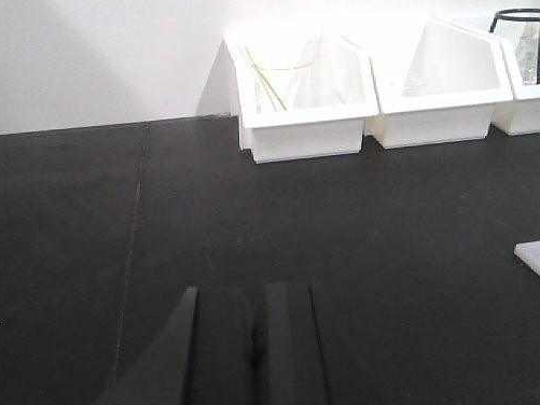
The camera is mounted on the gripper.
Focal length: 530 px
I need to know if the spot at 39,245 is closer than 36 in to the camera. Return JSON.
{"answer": true}
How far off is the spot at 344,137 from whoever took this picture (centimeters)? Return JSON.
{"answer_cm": 63.9}
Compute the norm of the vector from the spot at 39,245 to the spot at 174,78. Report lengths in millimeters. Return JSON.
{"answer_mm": 379}
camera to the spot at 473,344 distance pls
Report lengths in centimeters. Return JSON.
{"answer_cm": 36.1}
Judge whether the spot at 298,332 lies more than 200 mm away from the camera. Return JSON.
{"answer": false}
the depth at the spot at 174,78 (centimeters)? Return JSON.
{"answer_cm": 79.0}
